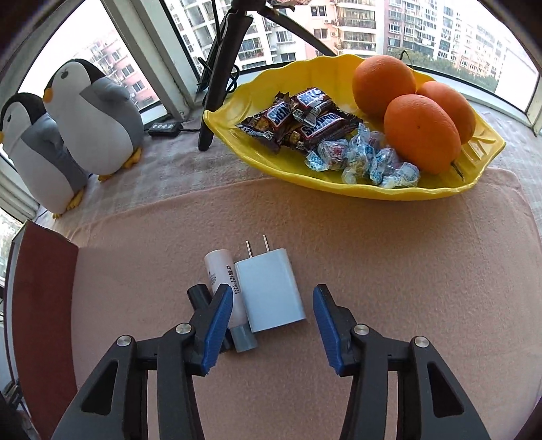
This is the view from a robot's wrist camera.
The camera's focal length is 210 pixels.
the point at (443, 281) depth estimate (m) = 0.118
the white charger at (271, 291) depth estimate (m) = 0.122
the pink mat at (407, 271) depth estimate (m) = 0.129
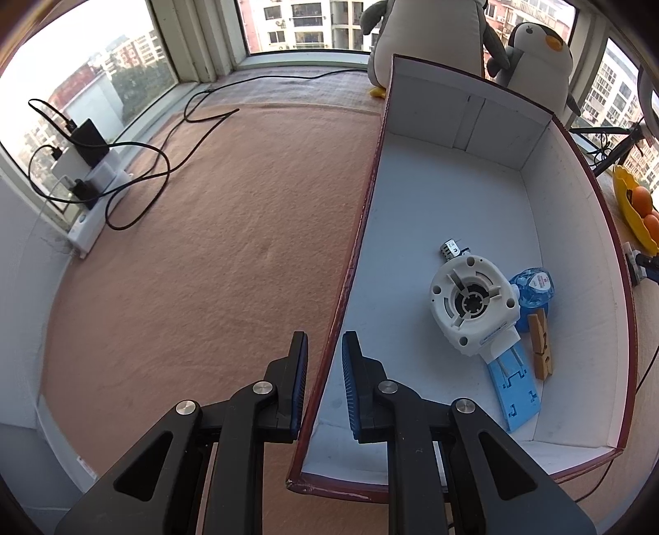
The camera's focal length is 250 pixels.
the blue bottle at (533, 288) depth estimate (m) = 0.143
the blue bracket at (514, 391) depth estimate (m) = 0.136
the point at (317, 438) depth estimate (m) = 0.142
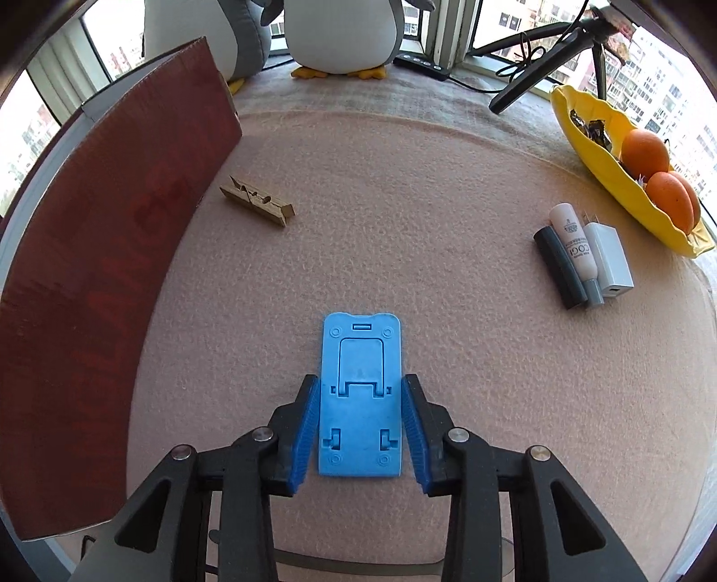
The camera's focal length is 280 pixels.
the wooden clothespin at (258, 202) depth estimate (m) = 0.146
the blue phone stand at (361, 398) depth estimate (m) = 0.118
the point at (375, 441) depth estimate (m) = 0.111
